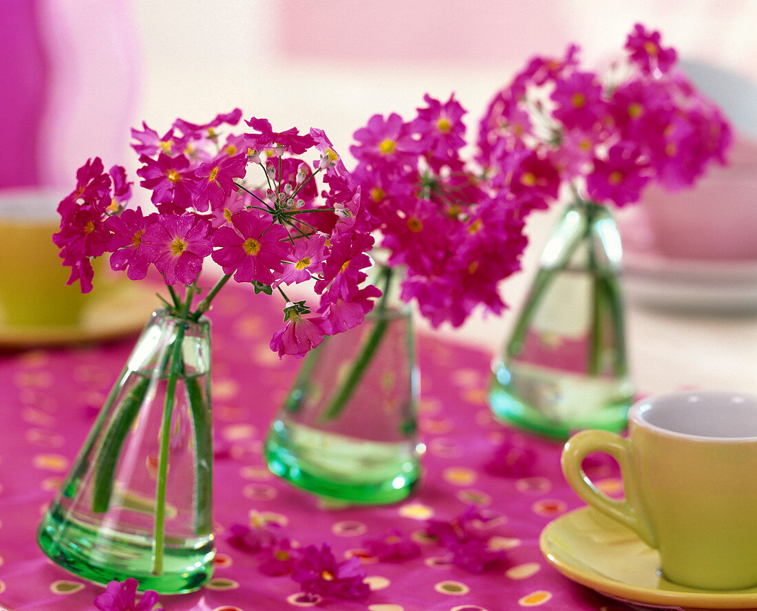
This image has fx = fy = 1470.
Measured end to end, the pink primrose flower at (330, 574) is approximately 25mm.
The real-world length of the cup handle comes to approximately 44mm.
The segment joining the conical glass vase at (144, 472) and the cup handle at (592, 492) has a length of 146mm.
Tip to tip, the conical glass vase at (144, 472) measures about 85mm.
